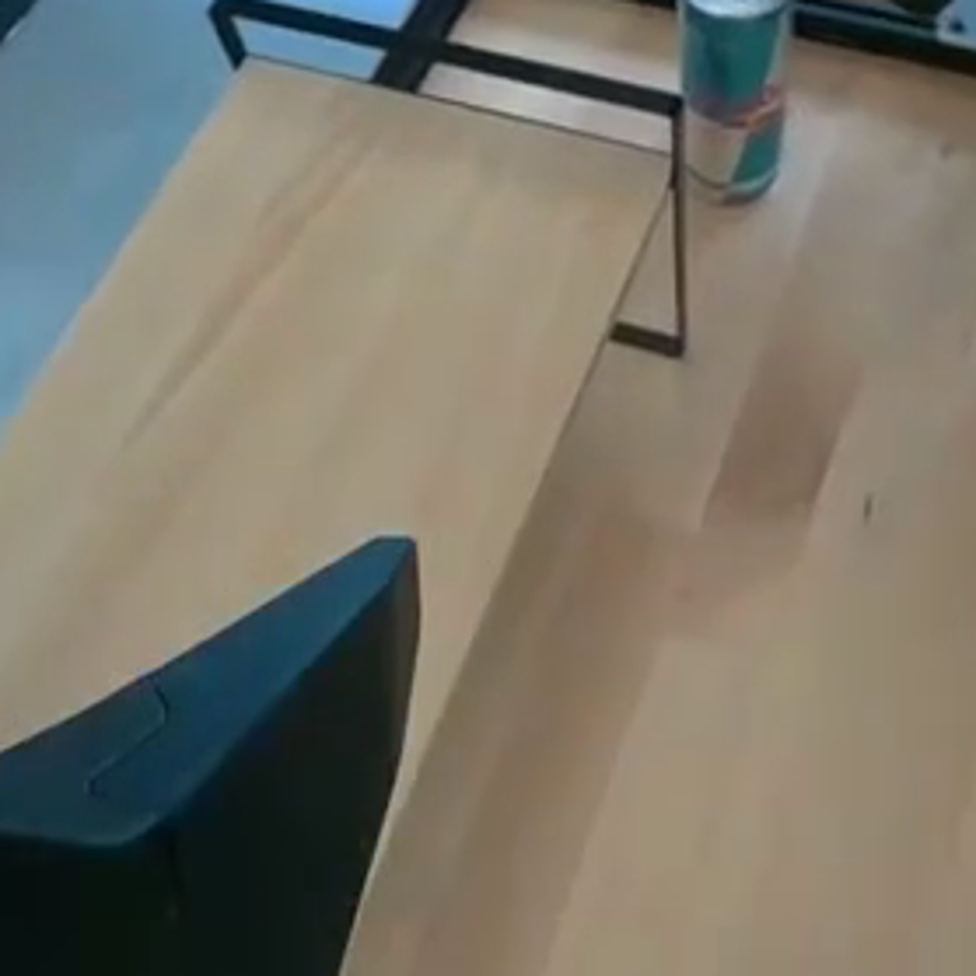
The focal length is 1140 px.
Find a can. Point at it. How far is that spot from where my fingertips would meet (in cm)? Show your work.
Where the fingertips would meet: at (699, 583), depth ≈ 11.0 cm
Can: at (732, 78), depth ≈ 52.6 cm
Forward = object depth − fingertip depth = 52.6 − 11.0 = 41.6 cm
Right of the fingertips ≈ 5.4 cm
Down from the fingertips ≈ -16.2 cm
Total distance = √(forward² + right² + down²) = √(41.6² + 5.4² + (-16.2)²) = 45.0 cm
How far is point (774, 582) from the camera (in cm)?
51.2
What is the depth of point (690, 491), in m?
0.537
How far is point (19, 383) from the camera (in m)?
1.583
